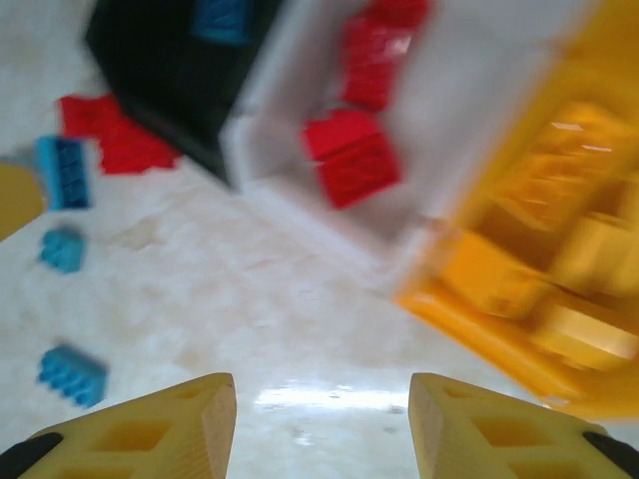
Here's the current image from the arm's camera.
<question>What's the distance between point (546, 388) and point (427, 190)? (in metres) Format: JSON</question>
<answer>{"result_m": 0.133}</answer>
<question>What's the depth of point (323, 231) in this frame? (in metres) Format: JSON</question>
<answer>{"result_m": 0.239}</answer>
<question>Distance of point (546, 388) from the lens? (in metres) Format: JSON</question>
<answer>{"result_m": 0.209}</answer>
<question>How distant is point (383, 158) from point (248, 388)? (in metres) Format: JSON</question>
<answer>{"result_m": 0.212}</answer>
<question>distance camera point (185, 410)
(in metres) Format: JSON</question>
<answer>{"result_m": 0.071}</answer>
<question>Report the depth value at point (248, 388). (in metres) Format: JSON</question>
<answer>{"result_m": 0.319}</answer>
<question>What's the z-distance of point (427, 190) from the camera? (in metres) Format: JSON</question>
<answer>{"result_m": 0.257}</answer>
